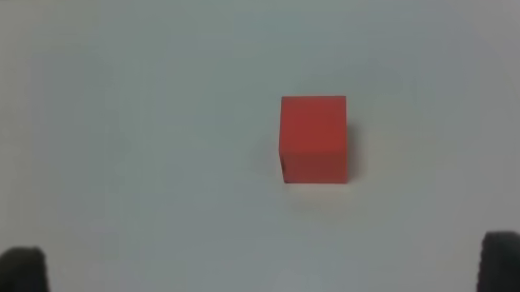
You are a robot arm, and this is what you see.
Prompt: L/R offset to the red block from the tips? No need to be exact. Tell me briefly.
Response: Approximately 5cm right.

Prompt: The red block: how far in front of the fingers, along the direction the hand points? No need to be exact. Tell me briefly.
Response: 24cm along the approach axis.

